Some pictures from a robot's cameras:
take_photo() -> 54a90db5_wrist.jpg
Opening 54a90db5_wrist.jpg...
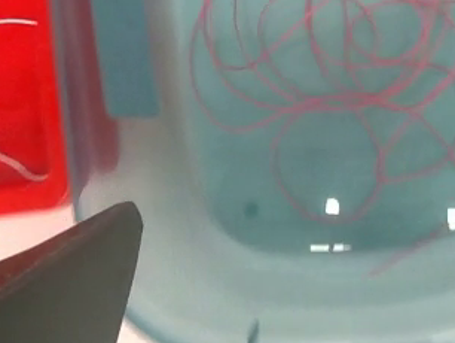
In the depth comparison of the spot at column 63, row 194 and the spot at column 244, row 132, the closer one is the spot at column 63, row 194.
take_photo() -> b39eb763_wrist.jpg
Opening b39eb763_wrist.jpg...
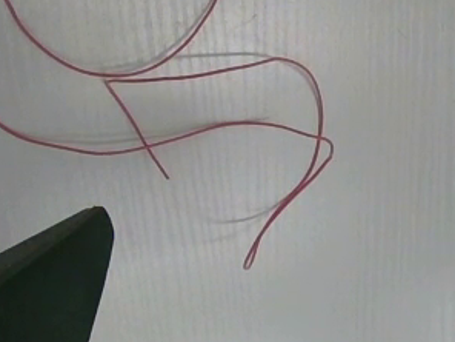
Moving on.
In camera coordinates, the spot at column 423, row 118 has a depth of 29.3 centimeters.
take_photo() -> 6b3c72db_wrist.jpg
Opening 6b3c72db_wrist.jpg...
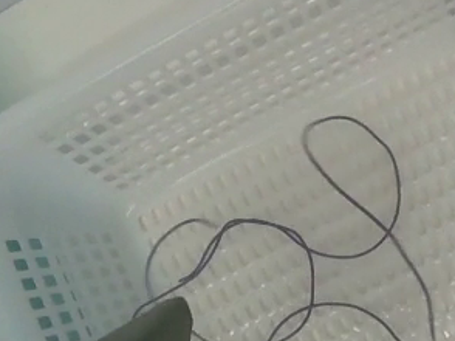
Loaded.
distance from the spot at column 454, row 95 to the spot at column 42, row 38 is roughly 28.1 centimeters
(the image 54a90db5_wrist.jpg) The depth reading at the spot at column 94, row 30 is 29.5 centimeters.
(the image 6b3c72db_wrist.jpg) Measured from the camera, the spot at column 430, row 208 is 35.9 centimeters away.
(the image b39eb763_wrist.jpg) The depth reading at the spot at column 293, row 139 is 27.3 centimeters.
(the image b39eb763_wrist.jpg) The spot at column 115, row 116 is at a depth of 24.6 centimeters.
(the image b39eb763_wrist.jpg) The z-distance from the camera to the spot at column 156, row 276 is 26.9 centimeters.
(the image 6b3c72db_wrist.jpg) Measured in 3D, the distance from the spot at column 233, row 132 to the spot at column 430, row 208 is 13.3 centimeters.
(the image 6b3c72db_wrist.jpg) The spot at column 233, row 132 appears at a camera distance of 39.1 centimeters.
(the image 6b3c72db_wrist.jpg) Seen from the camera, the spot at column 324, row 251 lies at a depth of 36.8 centimeters.
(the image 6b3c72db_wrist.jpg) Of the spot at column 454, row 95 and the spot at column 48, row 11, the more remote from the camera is the spot at column 48, row 11.
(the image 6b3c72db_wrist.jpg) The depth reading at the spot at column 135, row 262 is 38.5 centimeters.
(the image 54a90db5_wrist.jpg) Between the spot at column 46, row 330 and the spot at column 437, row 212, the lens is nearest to the spot at column 46, row 330.
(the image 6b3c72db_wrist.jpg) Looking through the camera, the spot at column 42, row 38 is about 45.4 centimeters away.
